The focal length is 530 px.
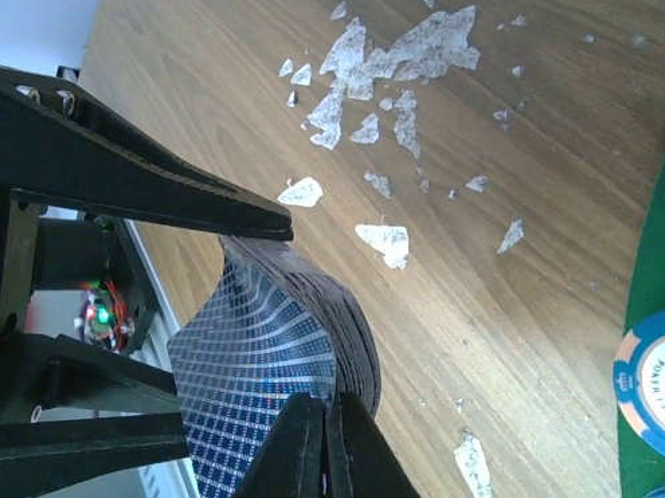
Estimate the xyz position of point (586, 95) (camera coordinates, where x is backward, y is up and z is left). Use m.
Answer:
(-0.168, 0.049, -0.081)

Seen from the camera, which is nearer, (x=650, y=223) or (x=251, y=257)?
(x=251, y=257)

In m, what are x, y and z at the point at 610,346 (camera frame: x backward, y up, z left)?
(-0.160, -0.030, -0.084)

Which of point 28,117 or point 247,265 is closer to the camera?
point 28,117

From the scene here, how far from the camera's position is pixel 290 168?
0.284 meters

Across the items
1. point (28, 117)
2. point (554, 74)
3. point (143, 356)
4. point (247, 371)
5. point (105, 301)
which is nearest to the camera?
point (28, 117)

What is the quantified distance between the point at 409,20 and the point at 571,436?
0.569ft

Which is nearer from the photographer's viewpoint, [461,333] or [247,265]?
[247,265]

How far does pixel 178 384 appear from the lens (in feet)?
0.453

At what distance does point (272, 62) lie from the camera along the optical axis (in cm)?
30.1

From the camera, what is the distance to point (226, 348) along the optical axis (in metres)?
0.128

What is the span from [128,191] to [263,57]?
0.226 metres

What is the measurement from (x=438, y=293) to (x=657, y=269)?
0.258 ft

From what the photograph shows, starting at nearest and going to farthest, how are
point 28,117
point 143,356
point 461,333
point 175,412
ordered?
point 28,117 → point 175,412 → point 461,333 → point 143,356

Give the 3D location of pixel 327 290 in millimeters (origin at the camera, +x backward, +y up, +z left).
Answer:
(-104, -8, 1)

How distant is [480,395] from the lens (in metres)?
0.193

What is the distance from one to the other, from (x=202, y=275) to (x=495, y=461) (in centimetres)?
22.7

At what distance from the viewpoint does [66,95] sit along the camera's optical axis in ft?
0.412

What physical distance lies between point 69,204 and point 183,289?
276mm

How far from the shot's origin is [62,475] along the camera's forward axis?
0.119 metres

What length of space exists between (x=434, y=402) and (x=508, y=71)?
128mm

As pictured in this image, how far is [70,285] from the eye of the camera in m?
0.442

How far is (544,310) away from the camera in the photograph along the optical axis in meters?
0.176
